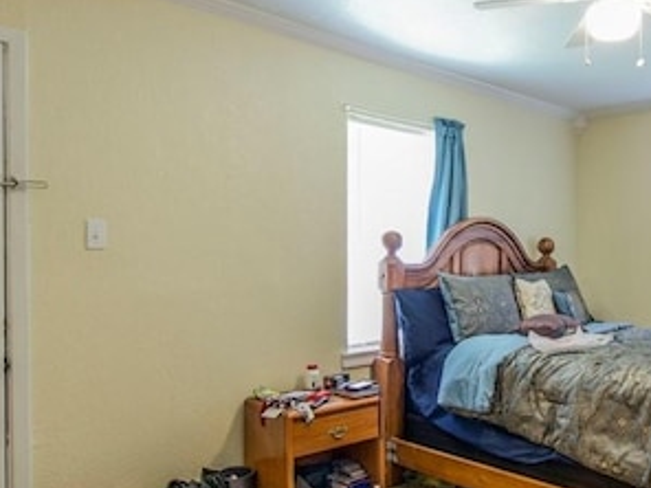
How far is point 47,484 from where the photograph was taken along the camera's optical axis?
2.63 m

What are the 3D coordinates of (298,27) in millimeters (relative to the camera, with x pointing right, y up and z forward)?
(-108, 1098, 3361)

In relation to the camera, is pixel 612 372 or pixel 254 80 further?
pixel 254 80

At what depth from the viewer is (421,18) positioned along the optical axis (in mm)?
3147

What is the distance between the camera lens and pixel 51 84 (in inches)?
108

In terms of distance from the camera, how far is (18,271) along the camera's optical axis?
261cm

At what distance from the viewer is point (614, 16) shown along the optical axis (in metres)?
2.25

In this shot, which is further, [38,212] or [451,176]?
[451,176]

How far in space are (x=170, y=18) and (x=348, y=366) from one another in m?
1.93

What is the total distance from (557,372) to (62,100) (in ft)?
7.70

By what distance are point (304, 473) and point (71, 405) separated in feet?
3.62

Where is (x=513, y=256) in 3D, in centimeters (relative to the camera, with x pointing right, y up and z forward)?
(132, -8, 418)

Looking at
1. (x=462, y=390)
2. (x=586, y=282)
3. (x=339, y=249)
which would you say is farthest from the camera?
(x=586, y=282)

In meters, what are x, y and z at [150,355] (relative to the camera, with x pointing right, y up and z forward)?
(-0.74, -0.50, 2.90)

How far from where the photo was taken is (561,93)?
4358mm

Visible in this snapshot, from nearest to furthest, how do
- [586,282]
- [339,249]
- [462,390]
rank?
1. [462,390]
2. [339,249]
3. [586,282]

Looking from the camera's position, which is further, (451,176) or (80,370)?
(451,176)

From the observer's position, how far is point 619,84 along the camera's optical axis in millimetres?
4049

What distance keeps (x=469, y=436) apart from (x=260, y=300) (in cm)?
124

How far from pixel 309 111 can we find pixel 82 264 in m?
1.38

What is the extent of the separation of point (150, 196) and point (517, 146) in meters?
2.76

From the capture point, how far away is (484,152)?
4.32 metres

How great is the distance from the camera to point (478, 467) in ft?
9.49
